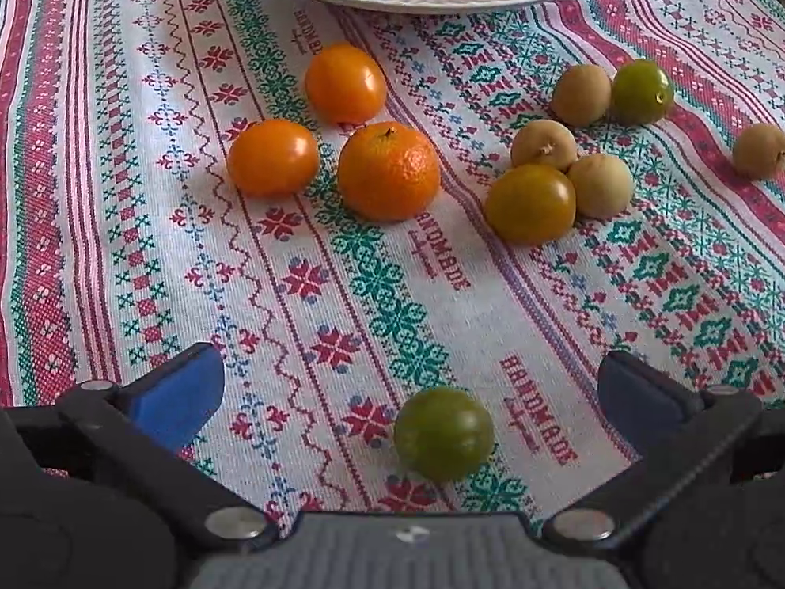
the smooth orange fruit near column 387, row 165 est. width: 4 cm
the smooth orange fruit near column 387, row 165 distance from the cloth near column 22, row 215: 16 cm
